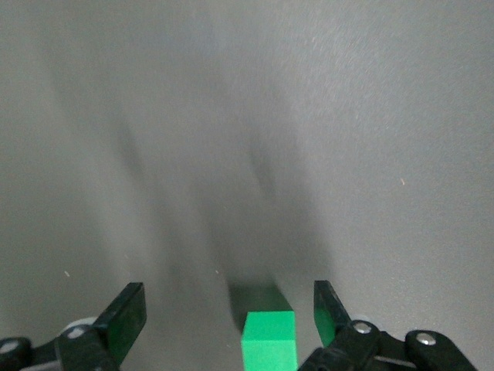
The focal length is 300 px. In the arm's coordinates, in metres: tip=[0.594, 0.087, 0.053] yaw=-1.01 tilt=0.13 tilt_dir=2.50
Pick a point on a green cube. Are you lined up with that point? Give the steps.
Green cube: pixel (268, 341)
Where the gripper would land: (245, 262)
Error right in the picture ≈ 0.019 m
Error up in the picture ≈ -0.041 m
Picture right, in the arm's axes = (cos(yaw), sin(yaw)) = (cos(-1.01), sin(-1.01)) = (0.532, -0.847)
Picture up, in the arm's axes = (-sin(yaw), cos(yaw)) = (0.847, 0.532)
Move = error right × picture right + error up × picture up = 0.019 × (0.532, -0.847) + (-0.041) × (0.847, 0.532) = (-0.025, -0.038) m
Goal = tip + move = (0.594, 0.087) + (-0.025, -0.038) = (0.569, 0.049) m
Length of the move = √((-0.025)² + (-0.038)²) = 0.045 m
Lined up (within 0.02 m)? 0.045 ≥ 0.02, so no
